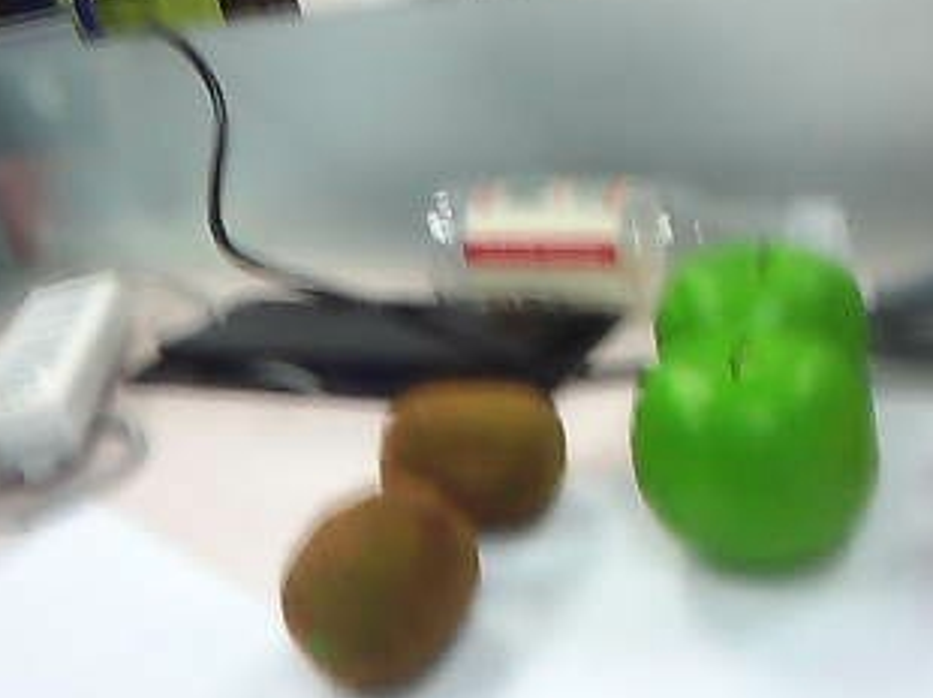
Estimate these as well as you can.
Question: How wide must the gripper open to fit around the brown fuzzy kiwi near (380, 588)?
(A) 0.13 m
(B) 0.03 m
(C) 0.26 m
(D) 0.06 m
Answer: (D)

